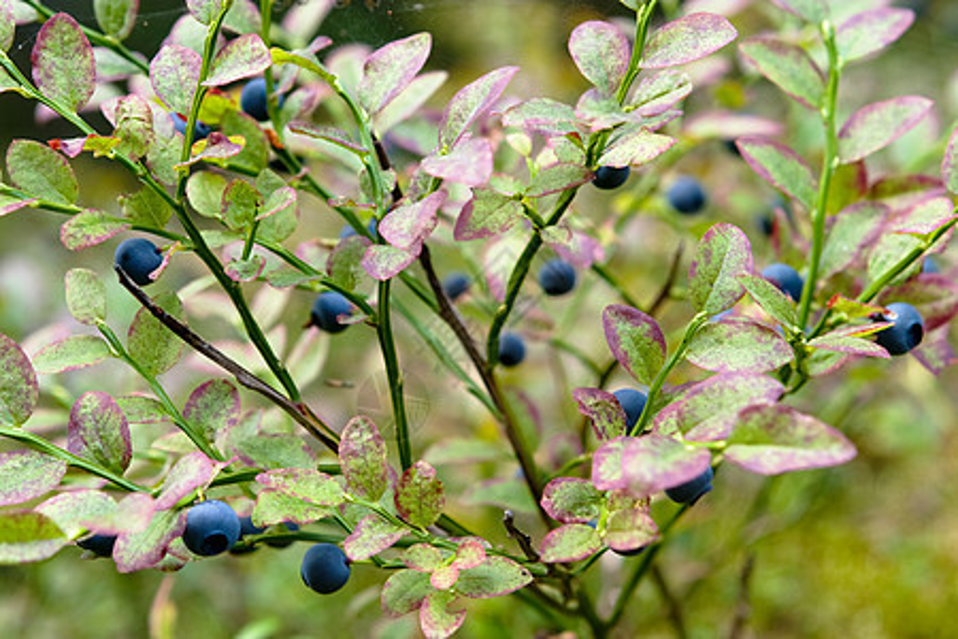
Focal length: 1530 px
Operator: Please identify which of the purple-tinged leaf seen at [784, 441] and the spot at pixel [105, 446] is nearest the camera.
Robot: Between the purple-tinged leaf seen at [784, 441] and the spot at pixel [105, 446], the one more in the foreground is the purple-tinged leaf seen at [784, 441].
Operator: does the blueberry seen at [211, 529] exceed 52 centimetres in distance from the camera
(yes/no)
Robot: no
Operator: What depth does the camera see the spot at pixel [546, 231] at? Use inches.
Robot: The spot at pixel [546, 231] sits 9.6 inches from the camera.
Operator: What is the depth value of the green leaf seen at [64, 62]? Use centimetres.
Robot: In camera coordinates, the green leaf seen at [64, 62] has a depth of 23.5 centimetres.
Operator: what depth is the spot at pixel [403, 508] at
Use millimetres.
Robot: The spot at pixel [403, 508] lies at roughly 233 millimetres from the camera.
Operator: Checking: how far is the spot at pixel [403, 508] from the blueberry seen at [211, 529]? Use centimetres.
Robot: As the crow flies, the spot at pixel [403, 508] to the blueberry seen at [211, 529] is 2.9 centimetres.
